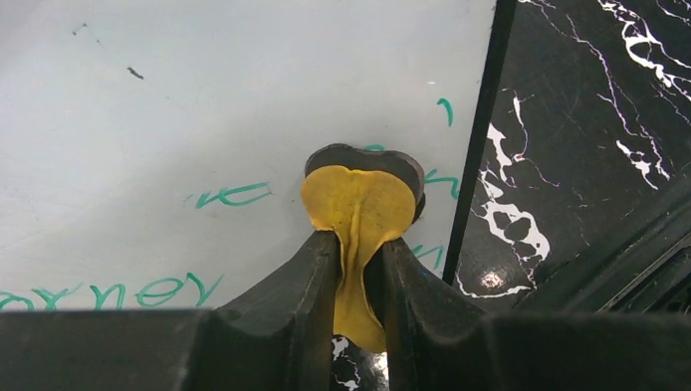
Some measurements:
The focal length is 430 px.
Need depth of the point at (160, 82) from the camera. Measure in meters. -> Approx. 0.11m.
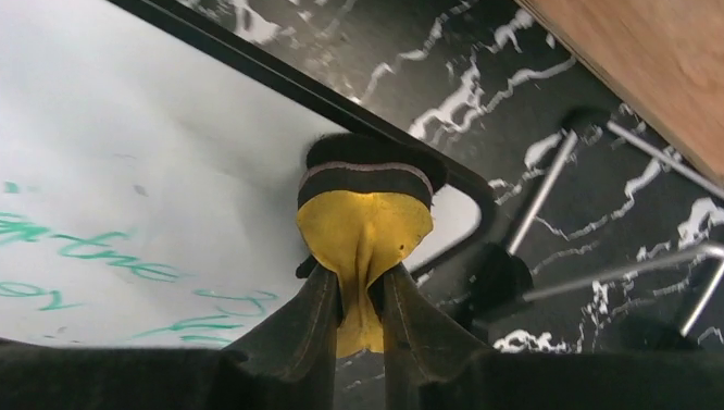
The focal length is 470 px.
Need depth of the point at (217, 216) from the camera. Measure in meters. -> Approx. 0.15m.
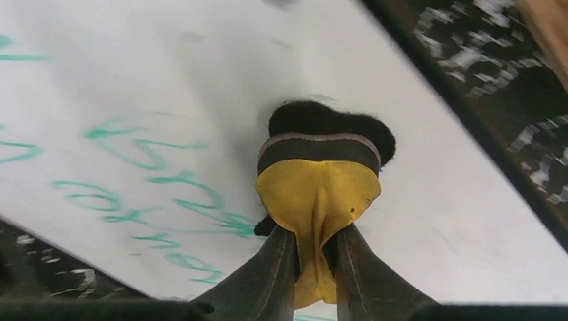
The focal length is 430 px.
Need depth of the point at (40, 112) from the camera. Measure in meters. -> Approx. 0.16m.
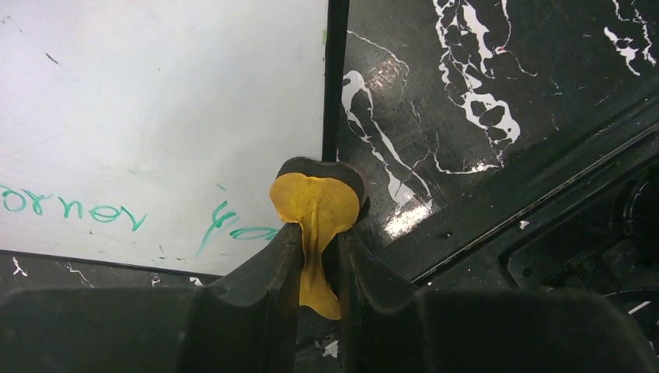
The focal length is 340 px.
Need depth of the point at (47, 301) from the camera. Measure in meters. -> Approx. 0.03m.
